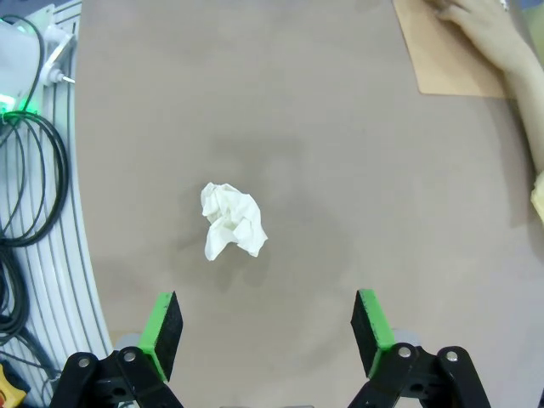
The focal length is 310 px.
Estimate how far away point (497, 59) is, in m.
0.241
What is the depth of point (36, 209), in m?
0.387
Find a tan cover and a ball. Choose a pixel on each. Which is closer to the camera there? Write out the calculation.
Tan cover: at (450, 59), depth ≈ 27.1 cm
Ball: at (230, 220), depth ≈ 23.7 cm
Compare the depths: 23.7 < 27.1
Closer to the camera: ball
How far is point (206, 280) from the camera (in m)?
0.266
